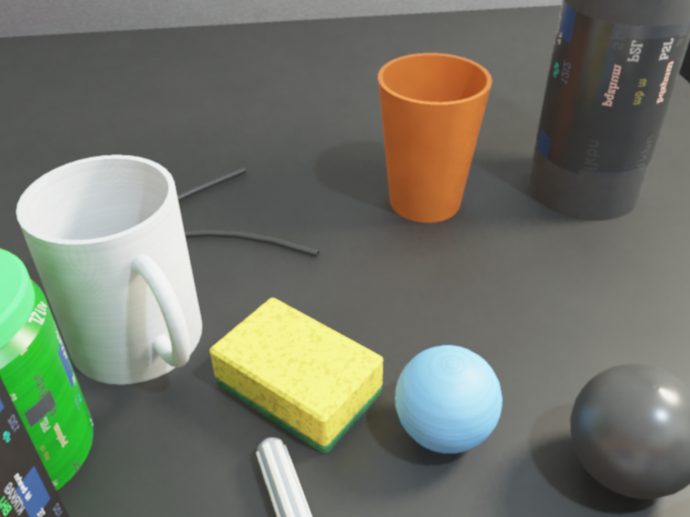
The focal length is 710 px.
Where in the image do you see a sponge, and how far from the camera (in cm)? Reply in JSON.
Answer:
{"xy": [297, 373], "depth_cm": 39.5}

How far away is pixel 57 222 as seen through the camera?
1.390ft

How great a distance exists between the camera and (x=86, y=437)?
38.3 centimetres

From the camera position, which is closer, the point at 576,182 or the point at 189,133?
the point at 576,182

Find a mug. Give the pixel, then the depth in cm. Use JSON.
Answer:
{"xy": [113, 267], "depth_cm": 37.4}

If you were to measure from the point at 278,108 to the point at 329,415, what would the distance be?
0.394 meters

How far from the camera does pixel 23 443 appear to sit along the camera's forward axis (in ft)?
0.835

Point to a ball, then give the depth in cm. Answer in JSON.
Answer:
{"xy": [448, 399], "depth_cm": 35.6}

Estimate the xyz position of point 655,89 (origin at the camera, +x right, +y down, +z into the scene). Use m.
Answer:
(0.211, -0.115, 0.481)

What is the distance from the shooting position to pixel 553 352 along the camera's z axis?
0.447 m

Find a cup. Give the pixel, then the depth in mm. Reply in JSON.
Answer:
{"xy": [431, 130], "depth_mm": 487}

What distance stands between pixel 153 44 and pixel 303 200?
1.167 ft

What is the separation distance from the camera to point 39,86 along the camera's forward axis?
0.730 metres

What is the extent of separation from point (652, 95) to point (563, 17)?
8.0 cm

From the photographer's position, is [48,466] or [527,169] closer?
[48,466]

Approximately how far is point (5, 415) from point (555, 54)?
0.424 m

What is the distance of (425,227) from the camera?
0.545m

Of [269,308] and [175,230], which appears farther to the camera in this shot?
[269,308]

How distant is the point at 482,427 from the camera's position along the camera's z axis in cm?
36.2

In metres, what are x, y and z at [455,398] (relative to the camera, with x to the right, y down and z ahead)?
(0.056, 0.070, 0.356)

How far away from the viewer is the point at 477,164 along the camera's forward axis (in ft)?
2.006
